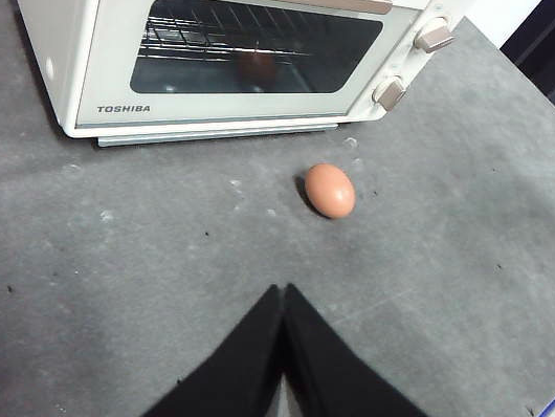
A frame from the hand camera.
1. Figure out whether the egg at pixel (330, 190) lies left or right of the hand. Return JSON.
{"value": "right"}
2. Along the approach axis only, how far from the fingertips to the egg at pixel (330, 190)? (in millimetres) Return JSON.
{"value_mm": 323}
